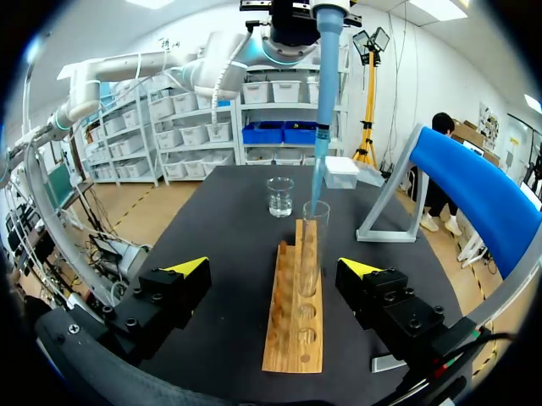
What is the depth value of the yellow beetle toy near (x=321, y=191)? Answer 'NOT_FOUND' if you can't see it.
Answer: NOT_FOUND
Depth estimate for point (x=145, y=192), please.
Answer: 213.1 cm.
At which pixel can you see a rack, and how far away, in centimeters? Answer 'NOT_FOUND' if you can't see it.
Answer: (x=295, y=331), 14.9 cm
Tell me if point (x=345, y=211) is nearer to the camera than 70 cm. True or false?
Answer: True.
